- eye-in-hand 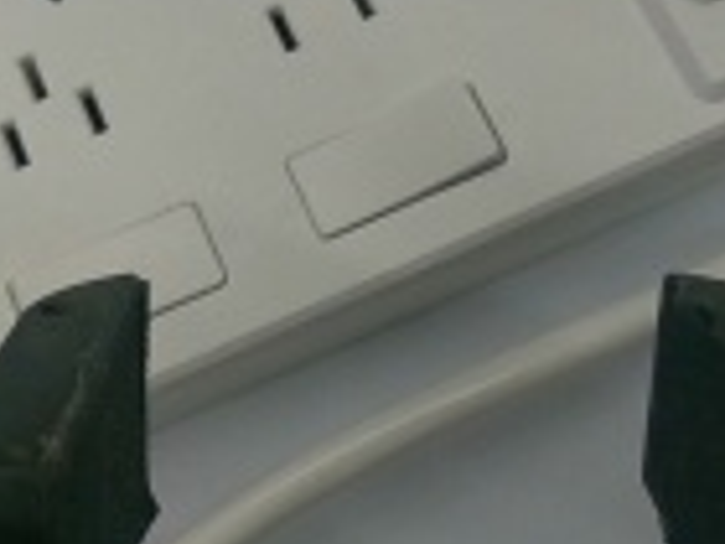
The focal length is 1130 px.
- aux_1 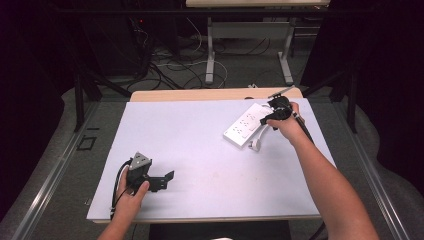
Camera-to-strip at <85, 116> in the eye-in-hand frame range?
167 millimetres
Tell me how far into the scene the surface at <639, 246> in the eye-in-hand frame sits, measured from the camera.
185 millimetres
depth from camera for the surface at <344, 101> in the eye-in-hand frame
166 millimetres
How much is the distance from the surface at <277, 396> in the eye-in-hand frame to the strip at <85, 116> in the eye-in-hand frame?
53 millimetres
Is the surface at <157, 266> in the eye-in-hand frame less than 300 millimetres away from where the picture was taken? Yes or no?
Yes
